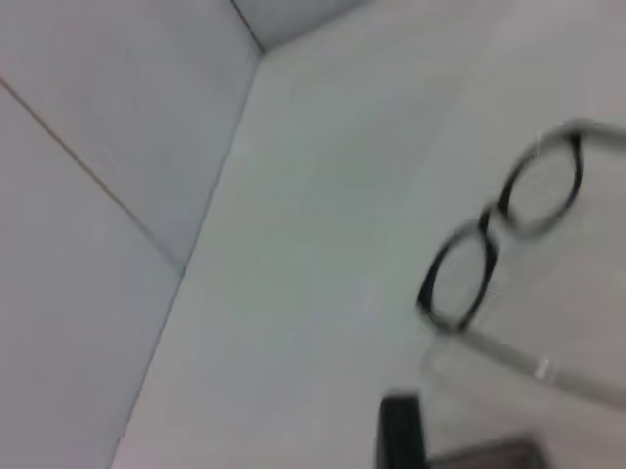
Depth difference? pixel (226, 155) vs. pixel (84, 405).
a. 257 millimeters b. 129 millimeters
a
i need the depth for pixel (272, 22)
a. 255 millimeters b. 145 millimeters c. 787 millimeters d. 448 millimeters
c
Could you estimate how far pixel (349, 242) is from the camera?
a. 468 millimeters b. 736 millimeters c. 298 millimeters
a
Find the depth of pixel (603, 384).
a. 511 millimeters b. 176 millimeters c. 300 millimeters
c
